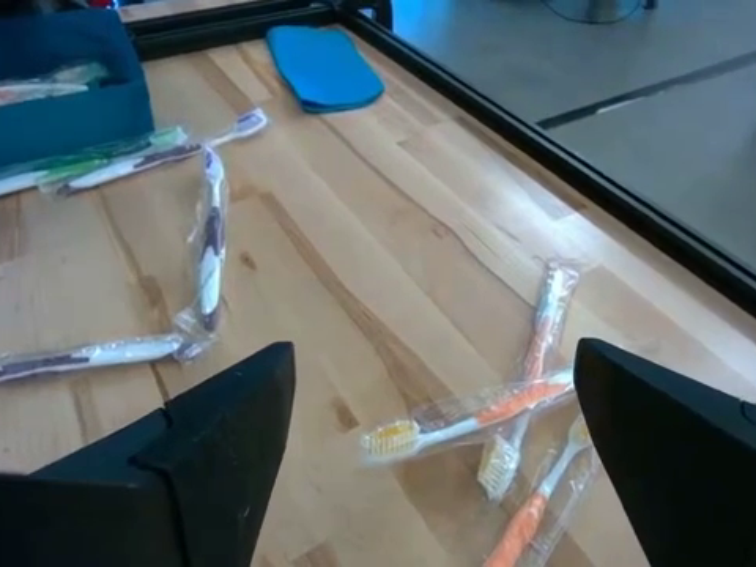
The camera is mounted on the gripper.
The orange-and-white brush at pixel (396, 441) - up or down from the gripper's centerline in the wrist image? down
Which side would I find the orange-and-white brush at pixel (396, 441) on relative to my fingers, left or right? left
Is the orange-red handle at pixel (525, 520) right of the gripper or left of it? right
How far is it, along the gripper's heading, from the fingertips to the orange-red handle at pixel (525, 520) in cm? 9.6 cm
Tell me how much farther the gripper must advance to line up with the orange-and-white brush at pixel (396, 441). Use cm. 11.1 cm
